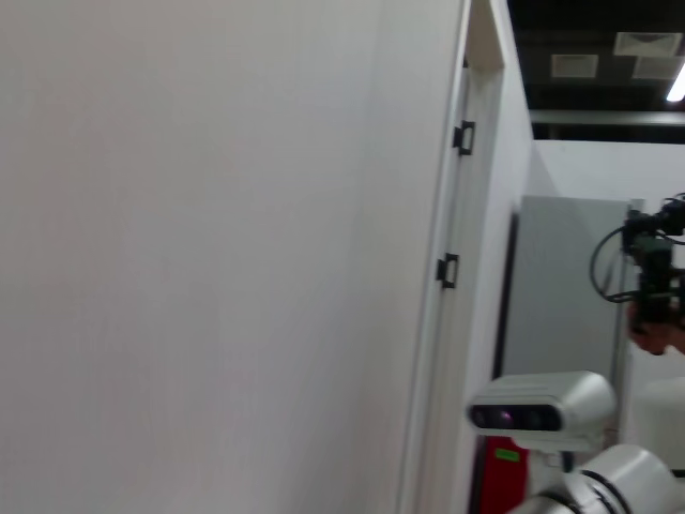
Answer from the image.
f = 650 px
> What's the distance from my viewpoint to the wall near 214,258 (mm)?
Looks like 583 millimeters.
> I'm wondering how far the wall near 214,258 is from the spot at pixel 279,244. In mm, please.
Somewhere around 127 millimeters.
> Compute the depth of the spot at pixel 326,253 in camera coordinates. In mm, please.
It's 829 millimeters away.
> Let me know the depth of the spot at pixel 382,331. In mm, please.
1096 millimeters.
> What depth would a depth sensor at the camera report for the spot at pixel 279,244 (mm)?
Roughly 700 millimeters.
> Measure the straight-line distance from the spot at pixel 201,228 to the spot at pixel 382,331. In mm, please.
approx 588 millimeters
